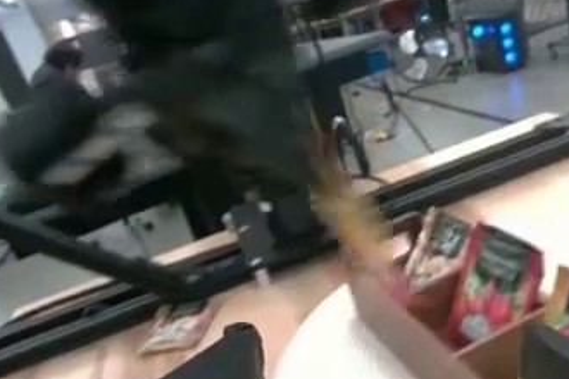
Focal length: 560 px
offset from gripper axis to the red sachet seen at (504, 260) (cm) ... 9 right, 7 down
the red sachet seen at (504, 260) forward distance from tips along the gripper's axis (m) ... 0.22
